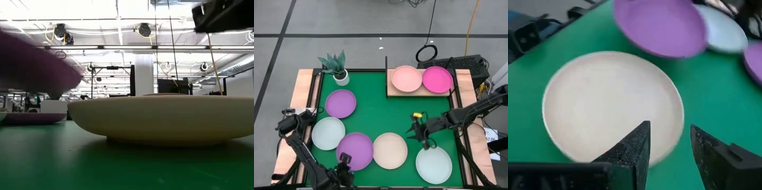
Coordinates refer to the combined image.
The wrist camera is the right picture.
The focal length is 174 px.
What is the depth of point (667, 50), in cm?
31.8
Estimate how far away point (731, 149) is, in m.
0.068
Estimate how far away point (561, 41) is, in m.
0.340
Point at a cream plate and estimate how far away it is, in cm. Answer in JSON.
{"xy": [607, 101], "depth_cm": 27.6}
